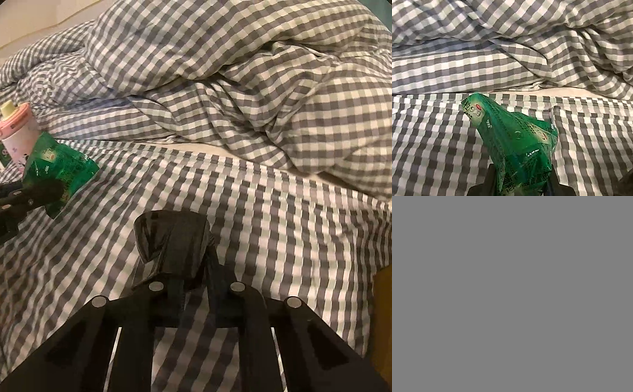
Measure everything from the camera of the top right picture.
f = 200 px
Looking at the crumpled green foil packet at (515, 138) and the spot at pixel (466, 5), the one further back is the spot at pixel (466, 5).
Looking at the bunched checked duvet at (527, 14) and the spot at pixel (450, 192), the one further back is the bunched checked duvet at (527, 14).
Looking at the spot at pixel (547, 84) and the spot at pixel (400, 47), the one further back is the spot at pixel (547, 84).
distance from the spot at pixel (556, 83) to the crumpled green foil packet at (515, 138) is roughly 8 inches
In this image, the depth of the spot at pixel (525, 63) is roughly 11 inches.
